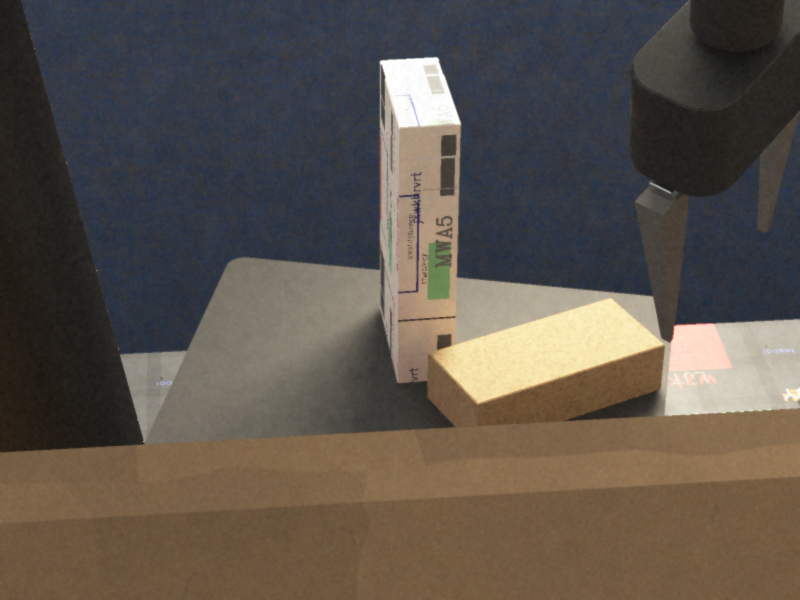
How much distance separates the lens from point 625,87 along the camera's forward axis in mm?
1573

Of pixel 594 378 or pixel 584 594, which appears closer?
pixel 584 594

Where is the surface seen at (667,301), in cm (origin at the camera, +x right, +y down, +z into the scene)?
(13.5, 0.1, 99.5)

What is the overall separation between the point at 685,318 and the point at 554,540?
1.368 meters

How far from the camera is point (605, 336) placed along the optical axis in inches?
47.49

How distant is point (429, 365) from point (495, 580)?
0.840 m

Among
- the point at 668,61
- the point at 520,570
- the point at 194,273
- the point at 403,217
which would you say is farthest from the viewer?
the point at 194,273

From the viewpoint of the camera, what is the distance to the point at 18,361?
0.427m

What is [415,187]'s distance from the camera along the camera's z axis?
114.7 centimetres

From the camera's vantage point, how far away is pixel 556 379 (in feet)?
3.835

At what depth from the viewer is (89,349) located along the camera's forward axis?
448 mm

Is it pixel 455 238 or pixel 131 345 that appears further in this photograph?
pixel 131 345

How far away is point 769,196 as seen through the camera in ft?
3.459

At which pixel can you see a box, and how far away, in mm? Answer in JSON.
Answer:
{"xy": [418, 213], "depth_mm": 1157}

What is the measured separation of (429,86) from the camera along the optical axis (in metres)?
1.167

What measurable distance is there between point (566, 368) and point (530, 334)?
0.041 m

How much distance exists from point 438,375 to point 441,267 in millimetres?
65

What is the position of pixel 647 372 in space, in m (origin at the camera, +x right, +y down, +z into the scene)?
(0.151, 0.044, 1.204)
